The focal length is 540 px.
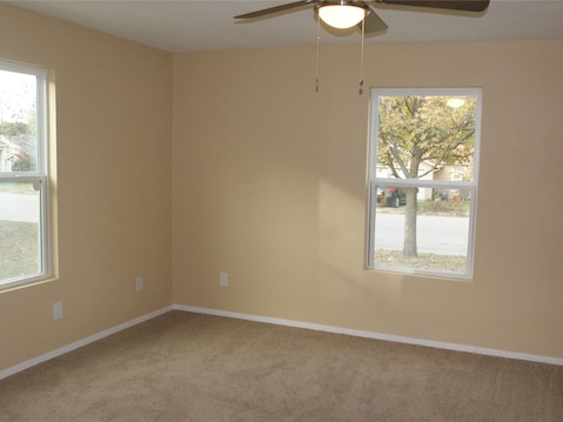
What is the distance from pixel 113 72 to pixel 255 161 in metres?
1.33

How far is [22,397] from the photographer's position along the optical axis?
3.24 meters

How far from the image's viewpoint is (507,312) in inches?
157

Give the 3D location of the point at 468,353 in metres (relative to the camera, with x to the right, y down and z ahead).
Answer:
(1.42, 1.08, 4.05)

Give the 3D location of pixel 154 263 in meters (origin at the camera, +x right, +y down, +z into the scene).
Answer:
(-1.13, 0.47, 4.88)

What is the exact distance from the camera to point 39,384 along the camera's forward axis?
343 centimetres

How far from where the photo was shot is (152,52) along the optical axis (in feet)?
15.2

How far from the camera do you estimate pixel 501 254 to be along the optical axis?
13.0 feet

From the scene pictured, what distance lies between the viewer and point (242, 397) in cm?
329

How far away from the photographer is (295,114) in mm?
4504

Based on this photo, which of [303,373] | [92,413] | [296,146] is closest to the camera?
[92,413]

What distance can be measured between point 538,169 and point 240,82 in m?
2.50

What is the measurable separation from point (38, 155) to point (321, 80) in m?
2.19

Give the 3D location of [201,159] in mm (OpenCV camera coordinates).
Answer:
(-713, -464, 4893)

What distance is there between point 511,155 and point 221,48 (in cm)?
251

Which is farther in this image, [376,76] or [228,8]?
[376,76]

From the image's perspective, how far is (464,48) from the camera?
394 cm

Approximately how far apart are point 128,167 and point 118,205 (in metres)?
0.33

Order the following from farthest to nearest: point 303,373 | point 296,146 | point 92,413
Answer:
1. point 296,146
2. point 303,373
3. point 92,413

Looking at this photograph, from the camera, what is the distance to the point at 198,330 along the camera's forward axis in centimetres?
450

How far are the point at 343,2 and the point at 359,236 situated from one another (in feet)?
8.16

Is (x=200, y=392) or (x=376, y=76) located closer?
(x=200, y=392)

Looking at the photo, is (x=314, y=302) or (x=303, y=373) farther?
(x=314, y=302)
